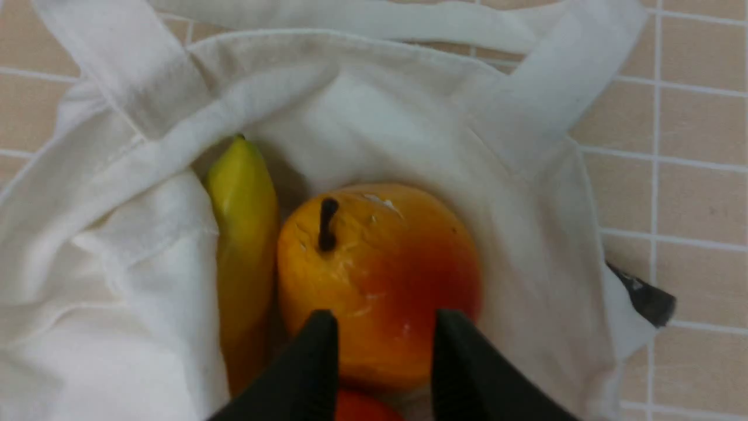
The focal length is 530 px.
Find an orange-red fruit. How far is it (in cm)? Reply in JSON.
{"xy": [380, 280], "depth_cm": 16.0}
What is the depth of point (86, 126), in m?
0.14
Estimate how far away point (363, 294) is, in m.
0.16
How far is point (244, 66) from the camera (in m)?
0.16
